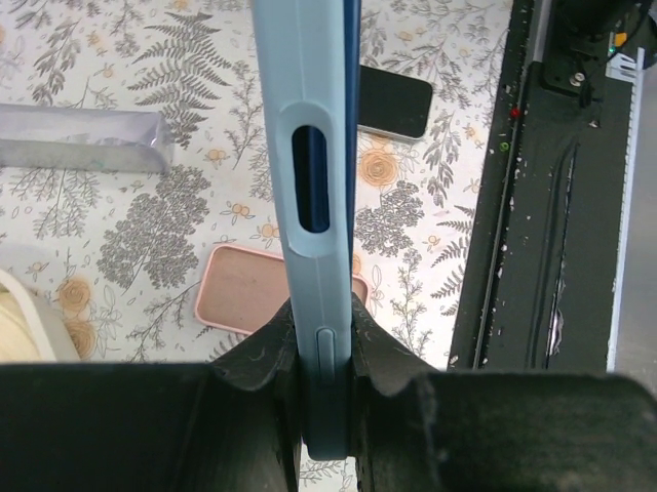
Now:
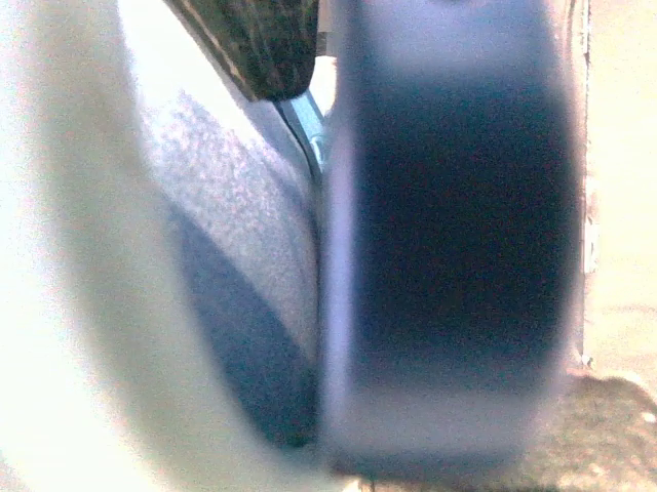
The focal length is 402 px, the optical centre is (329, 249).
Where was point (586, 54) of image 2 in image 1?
[569, 193]
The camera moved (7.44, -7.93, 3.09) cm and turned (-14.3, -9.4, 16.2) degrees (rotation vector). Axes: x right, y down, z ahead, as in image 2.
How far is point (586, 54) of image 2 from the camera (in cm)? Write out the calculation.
In image 1: (569, 193)
Lens distortion: small
Without the rotation = (569, 193) rotated by (14.3, 9.4, -16.2) degrees = (651, -23)
Parallax in y = -23 − 54 = -77 px
Pixels from centre = -23 − 249 = -272 px
Depth = (focal length × move down − pixels from centre × move ahead) / parallax = (402 × (-7.93) − (-272) × 3.09) / (-77) = (-3187.86 − (-840.48)) / (-77) = -2347.38 / (-77) = 30.5 cm
